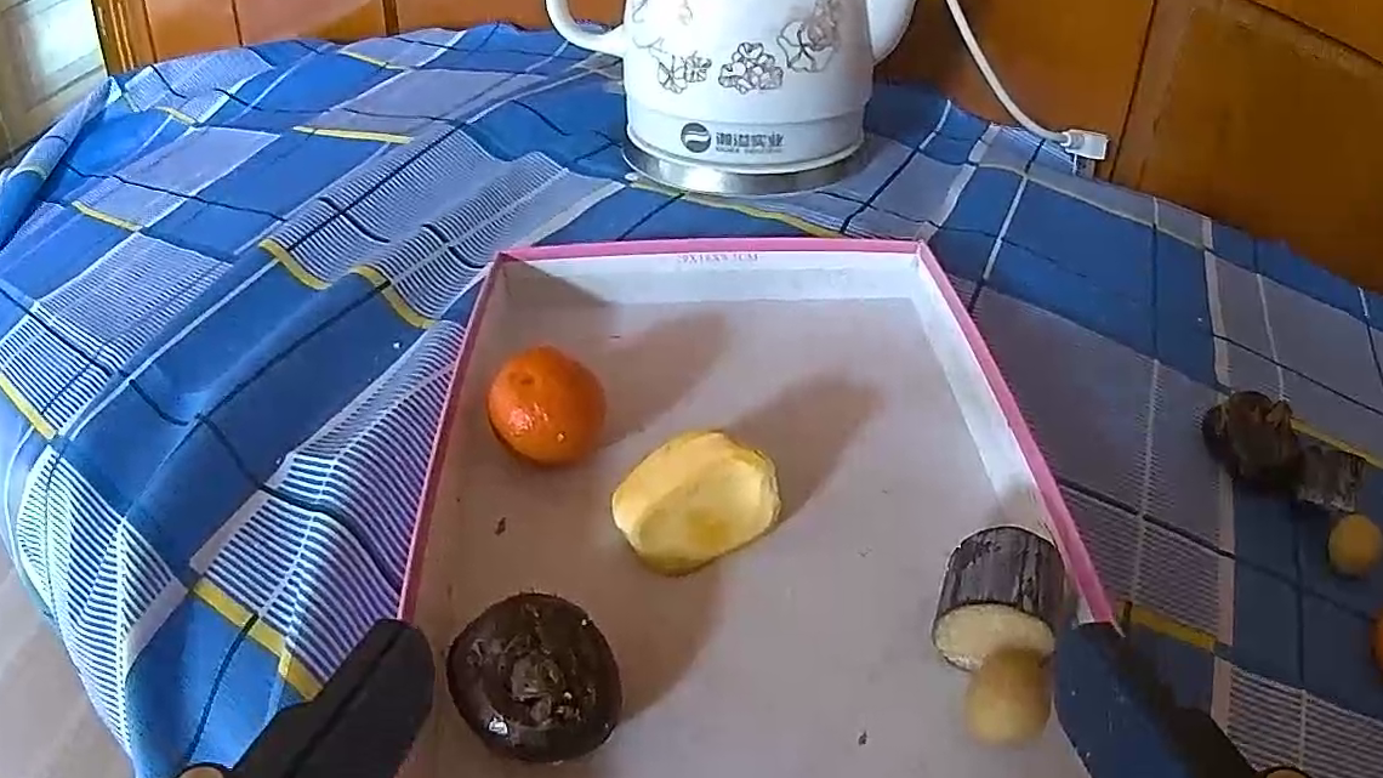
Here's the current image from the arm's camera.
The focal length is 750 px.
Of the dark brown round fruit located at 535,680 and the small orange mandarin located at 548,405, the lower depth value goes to the dark brown round fruit.
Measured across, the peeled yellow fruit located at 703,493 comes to 4.8 cm.
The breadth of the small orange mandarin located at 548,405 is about 3.9 cm.
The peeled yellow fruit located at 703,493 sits 21.9 cm from the camera.
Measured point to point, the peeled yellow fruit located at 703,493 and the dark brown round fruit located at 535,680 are 7.6 cm apart.
